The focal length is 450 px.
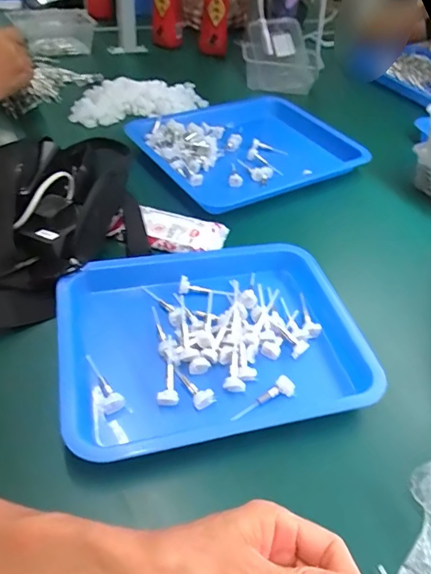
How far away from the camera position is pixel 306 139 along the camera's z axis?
0.91 metres

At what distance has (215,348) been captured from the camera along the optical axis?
1.406ft

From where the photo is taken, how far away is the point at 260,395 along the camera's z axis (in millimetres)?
405

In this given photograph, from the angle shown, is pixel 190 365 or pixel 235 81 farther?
pixel 235 81

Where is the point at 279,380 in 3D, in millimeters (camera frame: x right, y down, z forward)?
(60, 87, 411)

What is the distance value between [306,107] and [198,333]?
0.76 metres

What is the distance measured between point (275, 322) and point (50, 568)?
0.946 ft

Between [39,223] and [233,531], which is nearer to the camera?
[233,531]

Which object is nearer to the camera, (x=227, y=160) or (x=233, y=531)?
(x=233, y=531)

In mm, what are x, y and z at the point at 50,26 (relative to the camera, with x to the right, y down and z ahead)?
(-369, -585, 1025)

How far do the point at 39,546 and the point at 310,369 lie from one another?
0.908ft

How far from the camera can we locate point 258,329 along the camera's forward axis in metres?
0.45

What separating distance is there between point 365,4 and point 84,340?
1.49m

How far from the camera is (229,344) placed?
1.419 ft

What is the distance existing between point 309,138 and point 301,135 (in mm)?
19

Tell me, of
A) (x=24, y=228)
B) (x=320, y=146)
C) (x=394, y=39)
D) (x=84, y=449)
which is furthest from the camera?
(x=394, y=39)

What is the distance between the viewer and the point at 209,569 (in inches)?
8.62

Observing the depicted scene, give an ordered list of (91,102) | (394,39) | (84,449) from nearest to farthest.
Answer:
(84,449) → (91,102) → (394,39)

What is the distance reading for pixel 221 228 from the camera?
0.58m

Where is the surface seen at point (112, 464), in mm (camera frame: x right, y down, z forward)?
(-76, 132, 332)

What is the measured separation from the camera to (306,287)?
50.8 cm

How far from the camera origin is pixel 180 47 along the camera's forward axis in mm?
1097

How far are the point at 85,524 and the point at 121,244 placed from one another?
14.27 inches
